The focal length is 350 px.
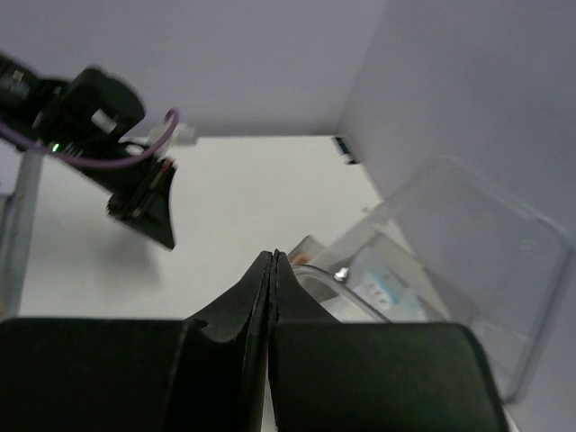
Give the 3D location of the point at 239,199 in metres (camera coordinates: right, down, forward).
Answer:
(-0.101, -0.046, 0.737)

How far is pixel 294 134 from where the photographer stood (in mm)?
970

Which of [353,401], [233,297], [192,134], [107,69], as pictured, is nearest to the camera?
[353,401]

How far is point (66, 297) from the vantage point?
52.7cm

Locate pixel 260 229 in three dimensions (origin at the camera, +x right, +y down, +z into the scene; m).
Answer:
(-0.055, 0.017, 0.696)

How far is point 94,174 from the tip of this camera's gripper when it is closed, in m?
0.36

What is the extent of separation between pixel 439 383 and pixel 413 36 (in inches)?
31.92

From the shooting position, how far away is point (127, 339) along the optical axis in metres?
0.03

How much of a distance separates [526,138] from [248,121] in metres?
0.60

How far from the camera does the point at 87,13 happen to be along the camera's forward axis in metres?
0.61

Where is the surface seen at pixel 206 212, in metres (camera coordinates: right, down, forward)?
(-0.161, -0.017, 0.694)

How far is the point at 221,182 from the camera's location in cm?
75.7

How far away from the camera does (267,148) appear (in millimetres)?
868

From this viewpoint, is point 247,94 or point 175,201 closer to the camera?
point 175,201

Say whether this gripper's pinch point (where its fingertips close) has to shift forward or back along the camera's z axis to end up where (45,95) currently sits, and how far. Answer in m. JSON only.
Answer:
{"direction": "forward", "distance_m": 0.215}

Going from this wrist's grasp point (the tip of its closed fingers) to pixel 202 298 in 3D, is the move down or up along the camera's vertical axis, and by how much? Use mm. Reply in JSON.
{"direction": "down", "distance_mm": 109}

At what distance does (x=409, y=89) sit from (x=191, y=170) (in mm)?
490

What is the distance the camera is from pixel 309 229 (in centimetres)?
72.4

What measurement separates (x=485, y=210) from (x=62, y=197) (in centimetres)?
74.7

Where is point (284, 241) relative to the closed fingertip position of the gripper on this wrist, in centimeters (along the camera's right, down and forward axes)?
(-0.1, 2.3, 54.1)

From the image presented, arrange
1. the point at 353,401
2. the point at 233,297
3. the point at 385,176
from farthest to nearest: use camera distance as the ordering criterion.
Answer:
1. the point at 385,176
2. the point at 233,297
3. the point at 353,401

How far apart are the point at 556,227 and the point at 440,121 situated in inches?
10.91

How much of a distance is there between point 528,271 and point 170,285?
1.822 ft

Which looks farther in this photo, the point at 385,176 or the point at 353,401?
the point at 385,176

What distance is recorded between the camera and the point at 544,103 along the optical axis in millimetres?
484

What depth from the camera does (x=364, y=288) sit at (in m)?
0.45
